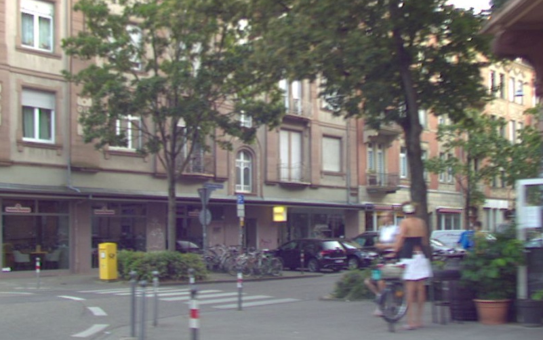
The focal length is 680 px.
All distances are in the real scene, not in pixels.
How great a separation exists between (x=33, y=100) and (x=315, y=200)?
56.7ft

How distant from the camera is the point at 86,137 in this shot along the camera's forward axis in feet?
89.9

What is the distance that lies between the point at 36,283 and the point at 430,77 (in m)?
14.6

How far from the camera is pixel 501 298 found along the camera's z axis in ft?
33.0

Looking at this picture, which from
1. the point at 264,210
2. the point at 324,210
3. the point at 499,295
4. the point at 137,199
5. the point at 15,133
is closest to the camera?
the point at 499,295

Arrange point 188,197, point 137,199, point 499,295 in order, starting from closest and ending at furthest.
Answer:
1. point 499,295
2. point 137,199
3. point 188,197

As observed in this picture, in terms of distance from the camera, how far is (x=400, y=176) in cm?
4480

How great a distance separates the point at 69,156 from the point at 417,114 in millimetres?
15164

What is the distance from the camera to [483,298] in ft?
33.8

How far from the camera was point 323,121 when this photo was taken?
129 ft

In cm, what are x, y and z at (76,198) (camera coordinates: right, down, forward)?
(-750, 107, 2559)

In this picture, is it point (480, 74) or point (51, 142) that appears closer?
point (480, 74)

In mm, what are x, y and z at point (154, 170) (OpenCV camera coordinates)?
(-5251, 24, 29871)

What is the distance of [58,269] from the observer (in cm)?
2883

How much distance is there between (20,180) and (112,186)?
4.09 meters

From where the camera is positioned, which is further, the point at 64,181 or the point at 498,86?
the point at 64,181

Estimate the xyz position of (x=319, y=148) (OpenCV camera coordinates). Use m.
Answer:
(2.66, -1.09, 38.74)

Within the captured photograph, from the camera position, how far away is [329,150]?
39.6 meters

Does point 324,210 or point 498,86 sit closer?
point 498,86

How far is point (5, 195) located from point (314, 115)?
768 inches

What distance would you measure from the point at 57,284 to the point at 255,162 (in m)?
14.5

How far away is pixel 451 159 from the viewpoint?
40860 mm

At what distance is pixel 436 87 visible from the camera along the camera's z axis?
57.7 ft
